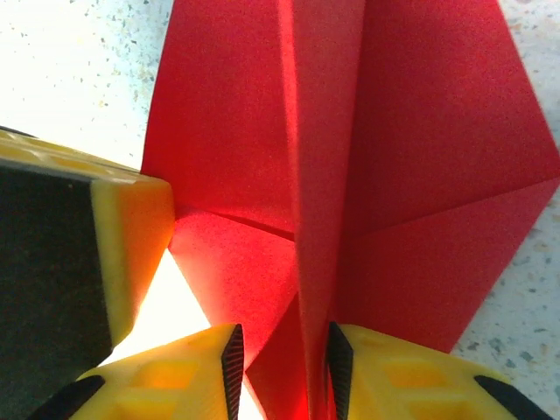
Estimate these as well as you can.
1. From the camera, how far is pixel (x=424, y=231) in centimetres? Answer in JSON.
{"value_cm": 8.2}
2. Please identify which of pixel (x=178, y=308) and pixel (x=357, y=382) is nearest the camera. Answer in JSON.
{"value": "pixel (x=357, y=382)"}
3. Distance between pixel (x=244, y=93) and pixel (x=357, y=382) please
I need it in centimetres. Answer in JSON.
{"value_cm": 7.7}
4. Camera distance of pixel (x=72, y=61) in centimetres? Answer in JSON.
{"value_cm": 15.8}
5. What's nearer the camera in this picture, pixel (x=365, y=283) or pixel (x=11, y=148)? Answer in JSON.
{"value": "pixel (x=11, y=148)"}
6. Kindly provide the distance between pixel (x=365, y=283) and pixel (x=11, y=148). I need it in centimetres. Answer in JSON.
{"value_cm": 8.4}
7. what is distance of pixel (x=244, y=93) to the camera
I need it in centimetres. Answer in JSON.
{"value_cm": 9.6}
